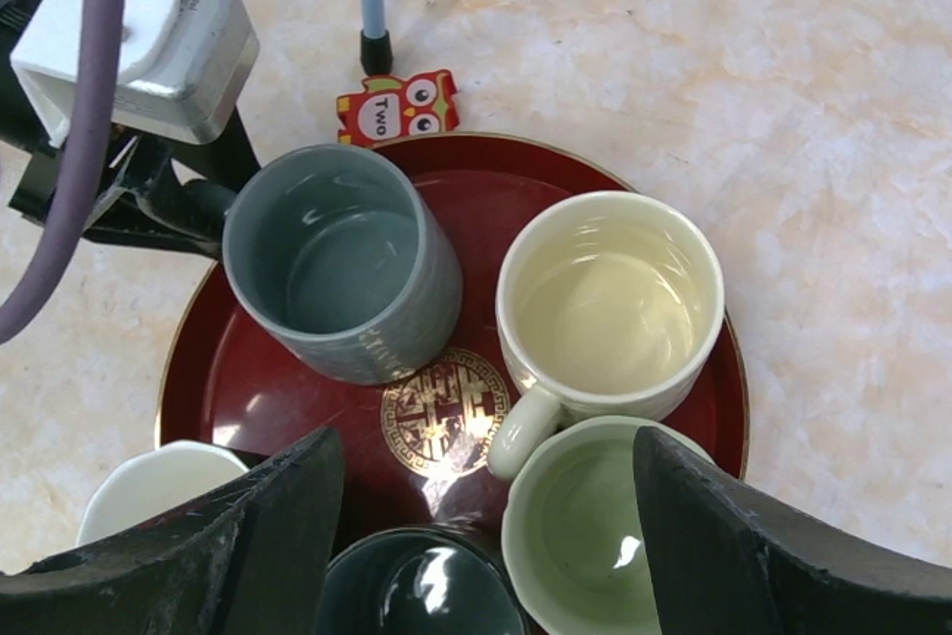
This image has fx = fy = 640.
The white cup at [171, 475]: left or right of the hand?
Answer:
Left.
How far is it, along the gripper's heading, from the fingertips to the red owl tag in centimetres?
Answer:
Roughly 26.6 cm ahead of the tips.
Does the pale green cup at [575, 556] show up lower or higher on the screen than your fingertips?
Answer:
The pale green cup at [575, 556] is lower in the image.
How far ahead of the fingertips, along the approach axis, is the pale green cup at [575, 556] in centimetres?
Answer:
2.7 cm or so.
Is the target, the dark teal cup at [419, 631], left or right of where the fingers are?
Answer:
Should be left.
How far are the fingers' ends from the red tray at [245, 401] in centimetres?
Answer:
The fingertips are 25.2 cm from the red tray.
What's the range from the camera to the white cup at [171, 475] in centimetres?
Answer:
About 23.5 cm.
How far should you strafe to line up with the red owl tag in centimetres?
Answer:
5.5 cm to the left, more or less.
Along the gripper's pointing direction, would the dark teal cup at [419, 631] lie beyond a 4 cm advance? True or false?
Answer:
false
